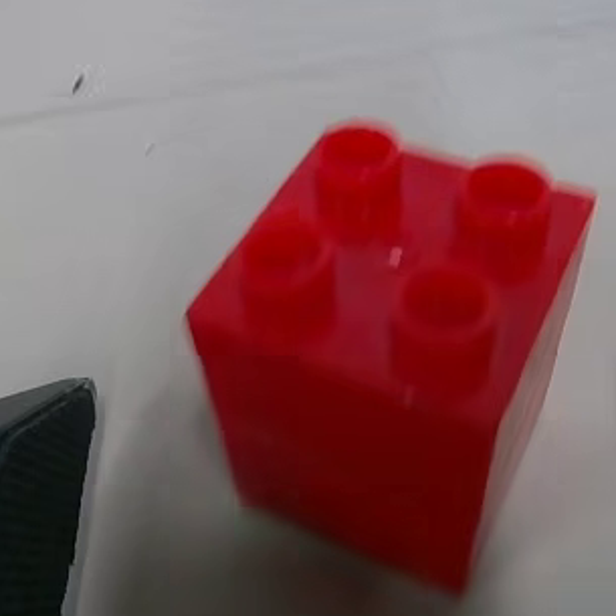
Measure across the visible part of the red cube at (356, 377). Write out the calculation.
Real size ≈ 4.4 cm
Endpoints: (296, 520), (450, 158)
Size in the image = sqrt((450 - 296)^2 + (520 - 158)^2) = 393 px
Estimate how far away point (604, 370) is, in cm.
10.4
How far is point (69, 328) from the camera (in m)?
0.12
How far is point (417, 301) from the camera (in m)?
0.07
